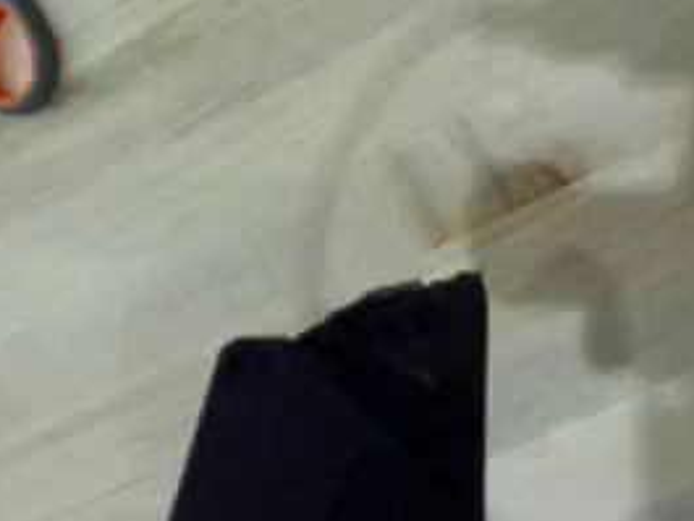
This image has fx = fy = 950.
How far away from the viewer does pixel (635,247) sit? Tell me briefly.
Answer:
Close to 14.9 inches.
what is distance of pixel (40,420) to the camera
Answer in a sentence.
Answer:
It's roughly 18.4 inches from the lens.
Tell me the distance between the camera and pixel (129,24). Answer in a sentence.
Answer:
It's 16.9 inches away.
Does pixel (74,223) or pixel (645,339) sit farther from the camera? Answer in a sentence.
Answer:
Pixel (74,223) is further away.
